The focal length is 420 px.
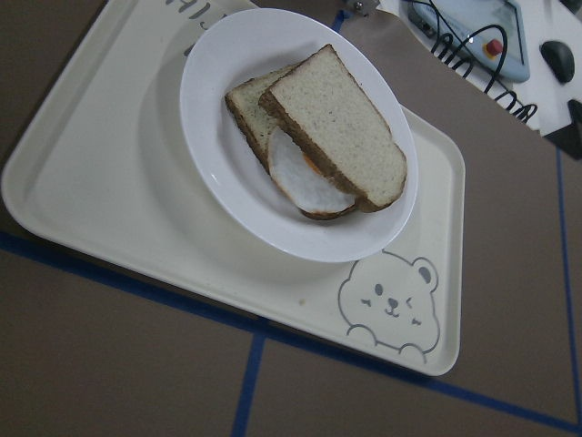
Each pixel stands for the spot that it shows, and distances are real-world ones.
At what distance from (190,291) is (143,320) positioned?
0.04 meters

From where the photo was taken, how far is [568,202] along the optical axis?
23.37 inches

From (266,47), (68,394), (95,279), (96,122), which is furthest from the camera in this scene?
(266,47)

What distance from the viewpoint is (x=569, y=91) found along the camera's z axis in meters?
0.93

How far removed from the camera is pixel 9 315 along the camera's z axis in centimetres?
24.1

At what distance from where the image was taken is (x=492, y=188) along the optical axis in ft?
1.68

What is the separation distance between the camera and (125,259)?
278 millimetres

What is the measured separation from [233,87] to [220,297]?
16.1 cm

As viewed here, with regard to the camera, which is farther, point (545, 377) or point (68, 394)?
point (545, 377)

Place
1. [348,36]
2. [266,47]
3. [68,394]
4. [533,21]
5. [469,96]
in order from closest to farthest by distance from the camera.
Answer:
1. [68,394]
2. [266,47]
3. [348,36]
4. [469,96]
5. [533,21]

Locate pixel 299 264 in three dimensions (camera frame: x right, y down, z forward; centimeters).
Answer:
(0.7, 3.5, 34.4)

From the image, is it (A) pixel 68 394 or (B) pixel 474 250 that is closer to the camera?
(A) pixel 68 394

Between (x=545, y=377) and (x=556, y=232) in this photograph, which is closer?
(x=545, y=377)

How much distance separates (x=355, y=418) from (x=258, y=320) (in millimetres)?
111

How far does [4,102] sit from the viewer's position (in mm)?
269

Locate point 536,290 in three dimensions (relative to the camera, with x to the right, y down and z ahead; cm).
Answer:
(28.7, 8.2, 49.6)

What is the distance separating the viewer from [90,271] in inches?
10.57

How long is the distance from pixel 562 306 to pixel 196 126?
48.1cm

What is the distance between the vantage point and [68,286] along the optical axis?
260 mm

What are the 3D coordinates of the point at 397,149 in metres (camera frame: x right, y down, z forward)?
(0.092, -0.062, 0.367)

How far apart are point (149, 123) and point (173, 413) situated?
0.20 m

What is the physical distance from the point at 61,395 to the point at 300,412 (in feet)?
0.53

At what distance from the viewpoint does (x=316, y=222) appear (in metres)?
0.35
